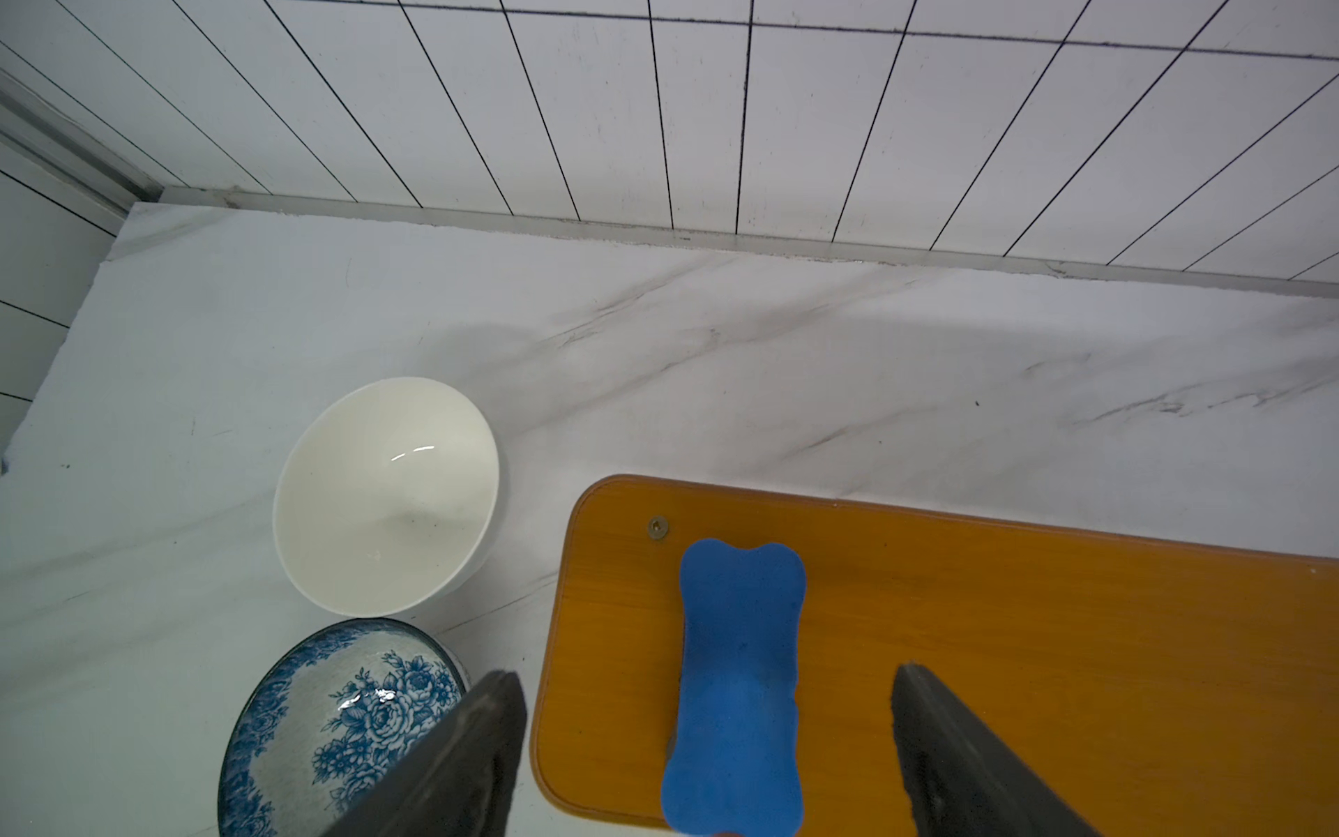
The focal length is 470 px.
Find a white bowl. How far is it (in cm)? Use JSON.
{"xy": [386, 492], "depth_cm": 29.8}
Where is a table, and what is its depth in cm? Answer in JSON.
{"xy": [796, 363], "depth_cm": 33.0}
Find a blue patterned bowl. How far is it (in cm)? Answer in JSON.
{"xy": [341, 726], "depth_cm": 26.0}
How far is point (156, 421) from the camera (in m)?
0.328
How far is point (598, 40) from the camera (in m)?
0.256
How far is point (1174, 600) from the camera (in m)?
0.149
